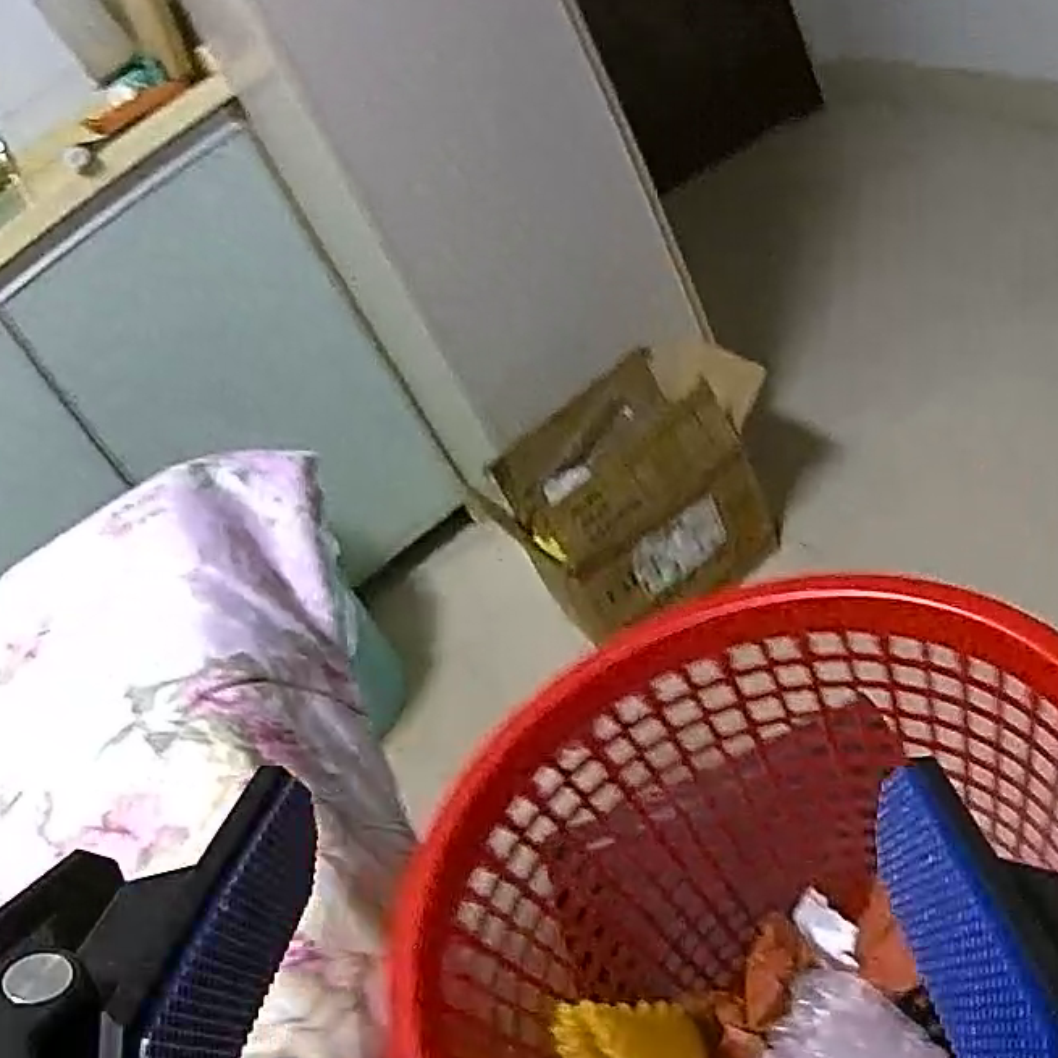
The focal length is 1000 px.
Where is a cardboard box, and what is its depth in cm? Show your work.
Position in the image: (637, 504)
Opposite edges: (543, 577), (748, 415)
Span in the image = sqrt((748 - 543)^2 + (577 - 415)^2) = 261 px
Actual span ≈ 30.3 cm
Distance = focal length * actual span / span in the image = 1000 * 30.3 / 261 = 116.1 cm
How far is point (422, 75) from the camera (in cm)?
93.8
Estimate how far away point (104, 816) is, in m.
0.309
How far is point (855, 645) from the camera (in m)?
0.293
